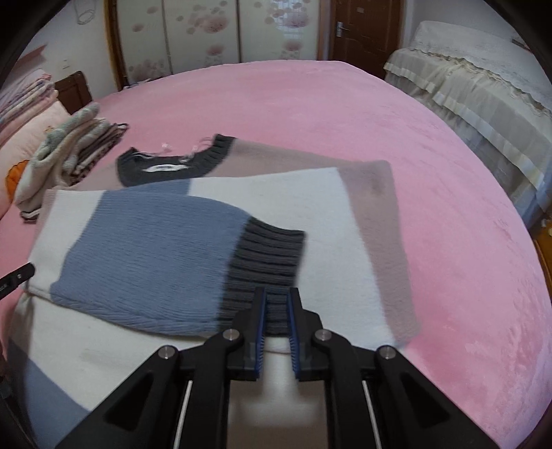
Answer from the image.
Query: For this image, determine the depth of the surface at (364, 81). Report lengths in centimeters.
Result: 53.7 cm
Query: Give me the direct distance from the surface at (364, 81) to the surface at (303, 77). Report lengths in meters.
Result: 0.217 m
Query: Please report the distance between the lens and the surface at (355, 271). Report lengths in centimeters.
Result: 13.4 cm
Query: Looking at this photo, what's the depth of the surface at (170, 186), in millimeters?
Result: 190 mm
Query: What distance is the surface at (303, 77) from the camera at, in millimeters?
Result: 542 mm
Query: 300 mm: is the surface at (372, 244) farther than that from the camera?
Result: No
